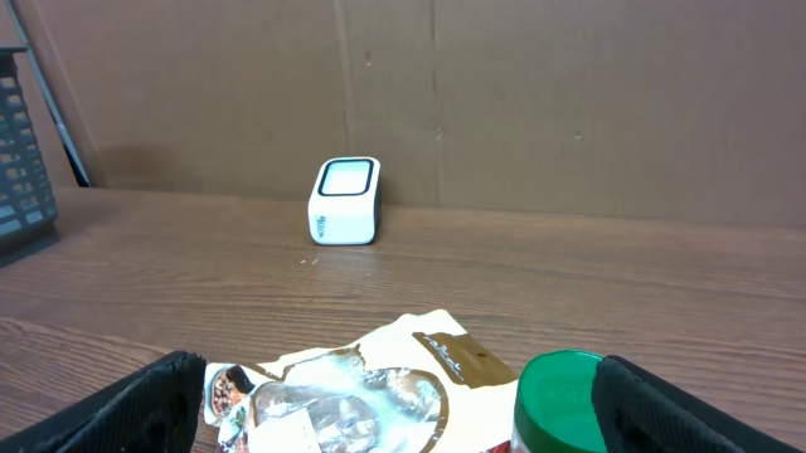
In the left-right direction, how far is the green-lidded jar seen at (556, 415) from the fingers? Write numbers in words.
Right eight centimetres

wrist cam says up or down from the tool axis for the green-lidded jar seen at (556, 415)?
Down

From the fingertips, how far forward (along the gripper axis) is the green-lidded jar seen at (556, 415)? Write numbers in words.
Seven centimetres

